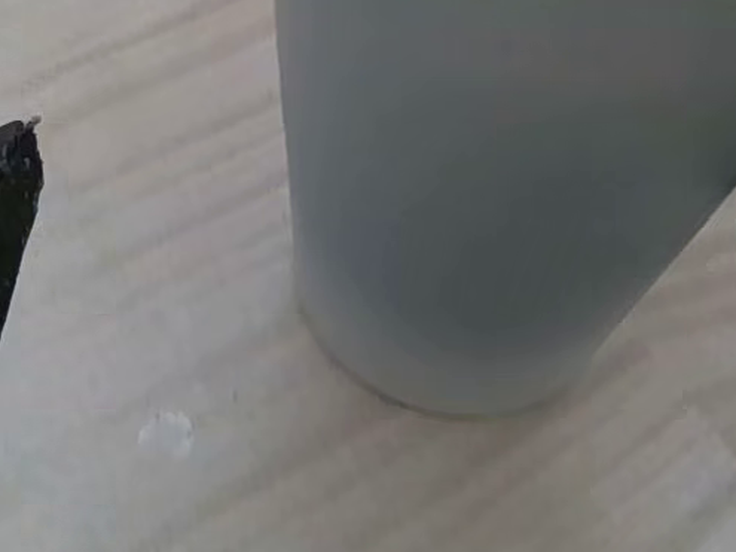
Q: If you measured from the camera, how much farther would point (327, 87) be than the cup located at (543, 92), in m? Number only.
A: 0.022
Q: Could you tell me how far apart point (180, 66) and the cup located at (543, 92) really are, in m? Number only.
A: 0.147
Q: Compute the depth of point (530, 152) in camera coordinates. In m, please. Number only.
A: 0.105
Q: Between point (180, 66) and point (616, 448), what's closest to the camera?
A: point (616, 448)
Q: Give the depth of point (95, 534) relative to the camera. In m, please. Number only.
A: 0.165
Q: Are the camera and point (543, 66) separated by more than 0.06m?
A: yes
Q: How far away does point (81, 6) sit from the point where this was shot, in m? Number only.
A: 0.233
